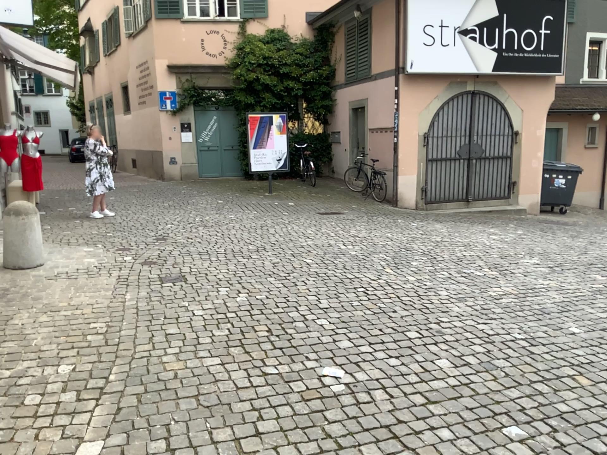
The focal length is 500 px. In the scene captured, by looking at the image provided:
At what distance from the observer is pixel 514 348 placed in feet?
11.9

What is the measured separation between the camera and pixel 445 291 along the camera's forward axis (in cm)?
486

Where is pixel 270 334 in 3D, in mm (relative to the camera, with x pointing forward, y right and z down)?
(3701, -207, 784)

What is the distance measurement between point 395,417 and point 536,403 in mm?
862

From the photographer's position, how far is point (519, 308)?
176 inches

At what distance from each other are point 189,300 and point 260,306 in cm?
63

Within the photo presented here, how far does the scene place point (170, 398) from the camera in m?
2.78

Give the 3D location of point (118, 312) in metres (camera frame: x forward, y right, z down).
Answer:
(4.01, -1.43, 0.68)

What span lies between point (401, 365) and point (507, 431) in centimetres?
82

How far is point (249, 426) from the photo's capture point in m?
2.53

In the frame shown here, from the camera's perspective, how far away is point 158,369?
3094 millimetres

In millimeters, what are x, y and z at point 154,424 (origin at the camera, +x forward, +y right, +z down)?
(2535, -728, 992)

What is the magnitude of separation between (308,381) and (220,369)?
0.56 m

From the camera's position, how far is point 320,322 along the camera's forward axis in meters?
3.97

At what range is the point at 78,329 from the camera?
3.65 meters

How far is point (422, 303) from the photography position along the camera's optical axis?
4508 mm

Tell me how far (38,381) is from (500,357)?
2.94 m
